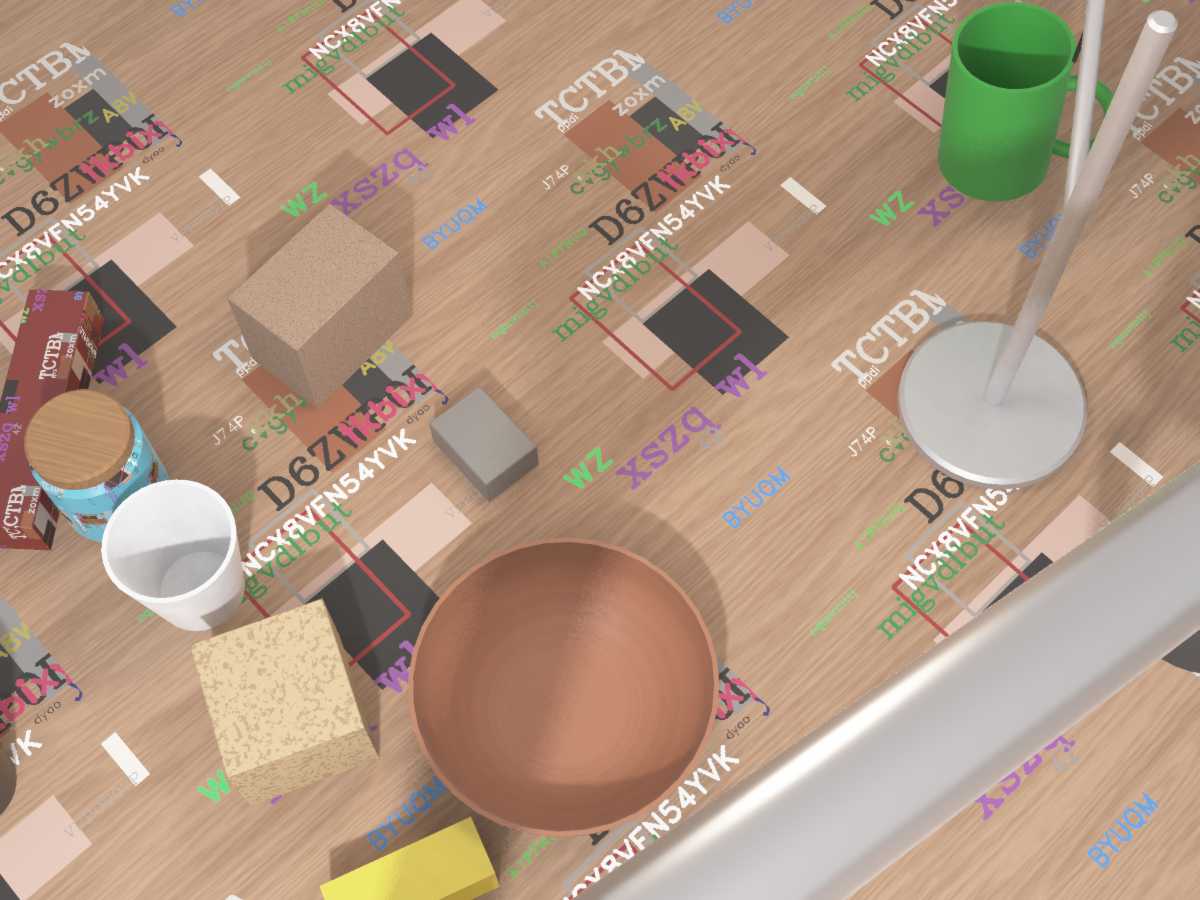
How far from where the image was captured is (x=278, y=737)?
0.926 m

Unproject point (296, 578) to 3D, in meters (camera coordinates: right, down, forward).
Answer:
(-0.203, 0.086, 1.046)

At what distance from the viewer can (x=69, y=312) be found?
1096mm

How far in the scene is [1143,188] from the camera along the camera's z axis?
118.1 centimetres

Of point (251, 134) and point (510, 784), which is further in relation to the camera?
point (251, 134)

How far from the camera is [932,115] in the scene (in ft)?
3.984

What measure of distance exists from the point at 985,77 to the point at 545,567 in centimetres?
45.1

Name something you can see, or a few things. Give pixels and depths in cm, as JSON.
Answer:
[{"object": "box", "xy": [31, 381], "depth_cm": 107.2}]

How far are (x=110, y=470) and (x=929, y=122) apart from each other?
66.3 cm

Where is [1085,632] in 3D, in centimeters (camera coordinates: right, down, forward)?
(16.5, 6.2, 53.1)

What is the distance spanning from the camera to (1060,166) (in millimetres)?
1191

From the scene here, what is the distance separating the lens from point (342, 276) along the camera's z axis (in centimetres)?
105.5

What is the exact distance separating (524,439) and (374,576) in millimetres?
136

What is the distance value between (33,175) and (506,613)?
0.522 metres

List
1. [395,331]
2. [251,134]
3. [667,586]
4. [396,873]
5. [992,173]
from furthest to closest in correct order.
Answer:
[251,134], [395,331], [992,173], [667,586], [396,873]

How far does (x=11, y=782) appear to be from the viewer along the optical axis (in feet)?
3.190

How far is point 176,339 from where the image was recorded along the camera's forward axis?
44.49 inches

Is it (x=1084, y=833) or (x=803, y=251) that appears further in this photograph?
(x=803, y=251)
